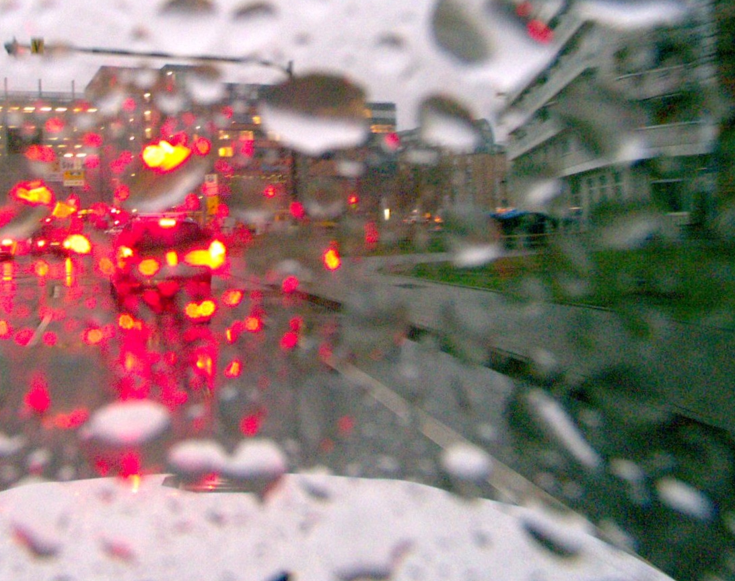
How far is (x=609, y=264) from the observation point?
1778 centimetres

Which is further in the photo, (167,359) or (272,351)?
(167,359)

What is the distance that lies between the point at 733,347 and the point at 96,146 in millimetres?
49249

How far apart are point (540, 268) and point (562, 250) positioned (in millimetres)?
4923

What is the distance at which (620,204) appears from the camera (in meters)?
41.6

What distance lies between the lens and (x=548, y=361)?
7242 millimetres

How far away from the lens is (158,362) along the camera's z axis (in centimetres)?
1145

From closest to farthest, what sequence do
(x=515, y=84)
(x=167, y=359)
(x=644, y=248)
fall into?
(x=167, y=359)
(x=644, y=248)
(x=515, y=84)

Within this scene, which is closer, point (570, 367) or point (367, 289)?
point (570, 367)

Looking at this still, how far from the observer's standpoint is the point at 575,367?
6985mm

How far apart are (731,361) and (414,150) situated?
93.4ft

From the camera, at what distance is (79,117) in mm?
47224

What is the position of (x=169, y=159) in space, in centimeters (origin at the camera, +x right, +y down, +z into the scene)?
(-929, -599, 2895)

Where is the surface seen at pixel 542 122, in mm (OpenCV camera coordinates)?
(13678, -13943, 58412)

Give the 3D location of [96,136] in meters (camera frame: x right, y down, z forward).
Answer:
(-21.69, -12.08, 48.04)

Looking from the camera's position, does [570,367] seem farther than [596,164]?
No

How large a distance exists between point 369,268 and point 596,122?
30.2 meters

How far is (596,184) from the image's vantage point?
154 ft

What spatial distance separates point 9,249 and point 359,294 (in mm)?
24443

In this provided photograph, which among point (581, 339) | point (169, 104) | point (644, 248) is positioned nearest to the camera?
point (581, 339)

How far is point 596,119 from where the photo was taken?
4265cm

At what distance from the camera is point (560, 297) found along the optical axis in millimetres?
11765

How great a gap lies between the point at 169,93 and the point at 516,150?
46684mm
